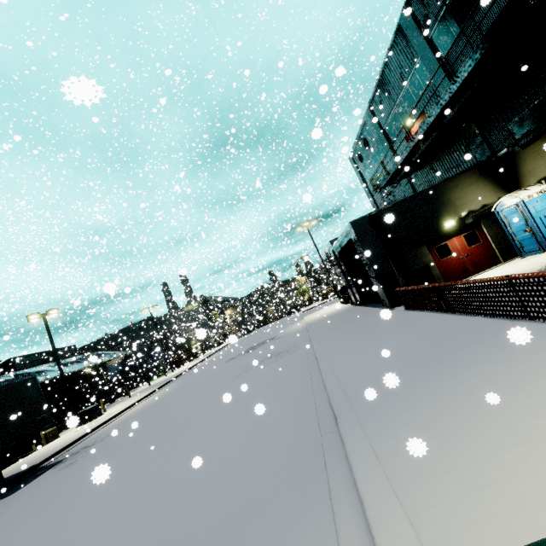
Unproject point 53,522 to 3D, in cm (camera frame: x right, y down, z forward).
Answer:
(-539, 612, 670)

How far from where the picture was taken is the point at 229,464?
5699mm

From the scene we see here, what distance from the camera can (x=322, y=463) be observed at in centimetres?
439

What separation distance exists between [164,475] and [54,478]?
26.6 feet

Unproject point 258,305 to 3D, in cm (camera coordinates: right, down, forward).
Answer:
(-411, 904, 7512)

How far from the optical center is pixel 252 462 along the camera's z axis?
17.6ft

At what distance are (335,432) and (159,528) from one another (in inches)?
133

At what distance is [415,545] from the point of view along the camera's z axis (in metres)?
2.28

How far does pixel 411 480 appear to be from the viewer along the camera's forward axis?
2.97 m

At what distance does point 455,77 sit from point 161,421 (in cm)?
1897

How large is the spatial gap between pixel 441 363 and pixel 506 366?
1.21 meters

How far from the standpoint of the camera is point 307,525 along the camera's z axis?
334cm

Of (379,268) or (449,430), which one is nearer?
(449,430)

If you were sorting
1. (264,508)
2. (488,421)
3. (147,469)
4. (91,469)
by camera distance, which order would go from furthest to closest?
(91,469), (147,469), (264,508), (488,421)

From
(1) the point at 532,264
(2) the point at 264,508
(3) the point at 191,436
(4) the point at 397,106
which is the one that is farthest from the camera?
(4) the point at 397,106

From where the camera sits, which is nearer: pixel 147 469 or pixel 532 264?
pixel 147 469

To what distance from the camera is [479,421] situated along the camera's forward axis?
3434 mm

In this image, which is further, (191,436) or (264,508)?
(191,436)

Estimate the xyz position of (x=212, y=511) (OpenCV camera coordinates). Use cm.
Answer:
(-99, 386, 442)

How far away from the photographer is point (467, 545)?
2.14 metres

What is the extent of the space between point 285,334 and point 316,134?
23.6 m

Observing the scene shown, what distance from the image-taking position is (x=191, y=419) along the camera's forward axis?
10.6 metres

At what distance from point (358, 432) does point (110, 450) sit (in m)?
11.7
